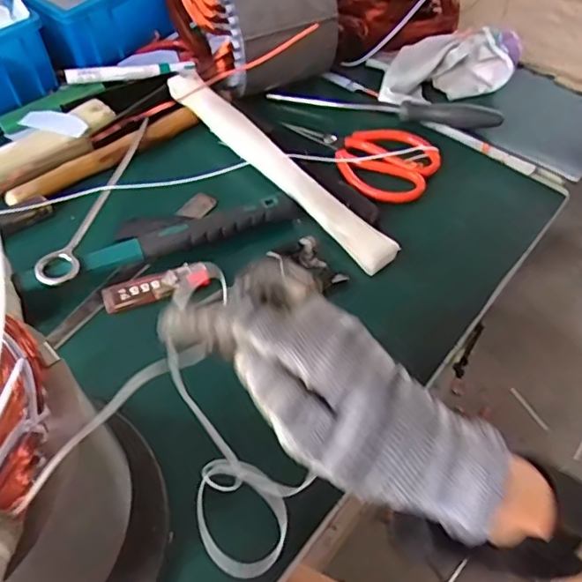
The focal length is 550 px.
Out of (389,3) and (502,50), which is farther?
(389,3)

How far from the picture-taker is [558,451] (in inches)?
44.29

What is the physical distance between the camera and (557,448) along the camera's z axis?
1125 millimetres

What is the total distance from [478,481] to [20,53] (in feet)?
1.933

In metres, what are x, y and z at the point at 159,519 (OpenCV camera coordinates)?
(-0.084, 0.147, 0.355)

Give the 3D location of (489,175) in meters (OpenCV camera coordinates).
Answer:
(0.192, -0.111, 0.534)

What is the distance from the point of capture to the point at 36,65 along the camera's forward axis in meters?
0.592

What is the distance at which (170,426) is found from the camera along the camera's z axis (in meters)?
0.399

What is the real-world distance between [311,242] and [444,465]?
0.286 meters

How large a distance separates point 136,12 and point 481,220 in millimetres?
448

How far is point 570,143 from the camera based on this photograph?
61.5 cm

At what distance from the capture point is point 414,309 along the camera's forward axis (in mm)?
513

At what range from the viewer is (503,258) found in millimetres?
505

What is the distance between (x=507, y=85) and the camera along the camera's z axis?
0.611 meters

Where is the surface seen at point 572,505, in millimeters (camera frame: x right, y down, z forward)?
(125, 95, 246)

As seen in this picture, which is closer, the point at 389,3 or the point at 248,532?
the point at 248,532

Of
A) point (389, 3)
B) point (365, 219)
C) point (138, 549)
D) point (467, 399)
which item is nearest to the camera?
point (138, 549)

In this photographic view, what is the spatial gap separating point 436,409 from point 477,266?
291 millimetres

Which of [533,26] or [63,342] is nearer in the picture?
[63,342]

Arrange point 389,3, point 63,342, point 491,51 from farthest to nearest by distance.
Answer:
point 389,3 > point 491,51 > point 63,342

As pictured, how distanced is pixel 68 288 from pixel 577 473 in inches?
43.15

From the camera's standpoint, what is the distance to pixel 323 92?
65.0 centimetres

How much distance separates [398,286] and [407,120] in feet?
0.625
